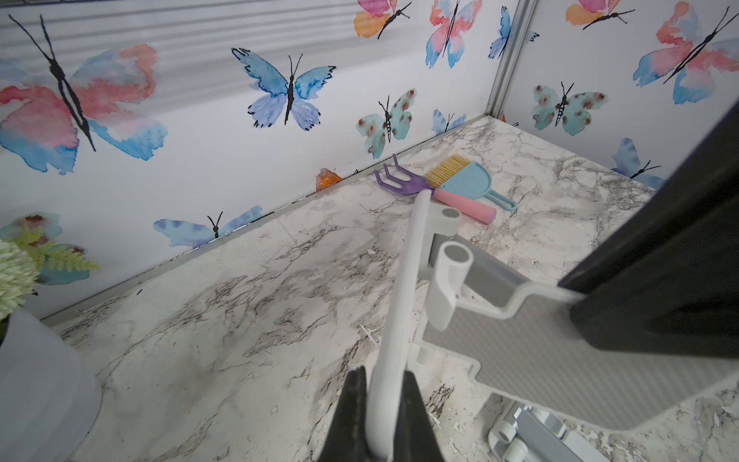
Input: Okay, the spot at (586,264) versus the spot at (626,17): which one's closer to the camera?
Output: the spot at (586,264)
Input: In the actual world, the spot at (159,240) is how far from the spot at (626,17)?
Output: 85.8 cm
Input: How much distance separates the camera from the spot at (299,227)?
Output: 40.2 cm
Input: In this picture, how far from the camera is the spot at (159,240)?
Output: 35.8 cm
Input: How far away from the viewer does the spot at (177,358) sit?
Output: 27.5 cm
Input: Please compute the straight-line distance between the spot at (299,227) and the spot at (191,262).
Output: 14.9 cm
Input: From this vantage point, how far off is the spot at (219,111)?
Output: 32.8 cm
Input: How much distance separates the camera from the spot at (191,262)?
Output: 35.4 cm
